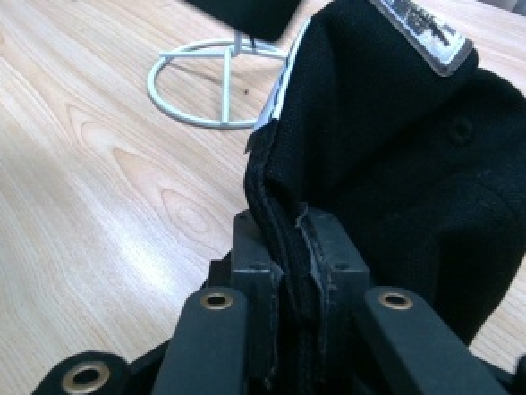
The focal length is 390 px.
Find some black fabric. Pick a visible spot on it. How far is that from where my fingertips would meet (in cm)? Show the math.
Where the fingertips would meet: at (278, 236), depth ≈ 11.2 cm
Black fabric: at (405, 147), depth ≈ 9.7 cm
Forward = object depth − fingertip depth = 9.7 − 11.2 = -1.5 cm
Right of the fingertips ≈ 3.0 cm
Down from the fingertips ≈ -2.3 cm
Distance = √(forward² + right² + down²) = √((-1.5)² + 3.0² + (-2.3)²) = 4.1 cm
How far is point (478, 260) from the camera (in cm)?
9.0
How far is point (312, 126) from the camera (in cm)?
9.8
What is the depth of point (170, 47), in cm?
37.3
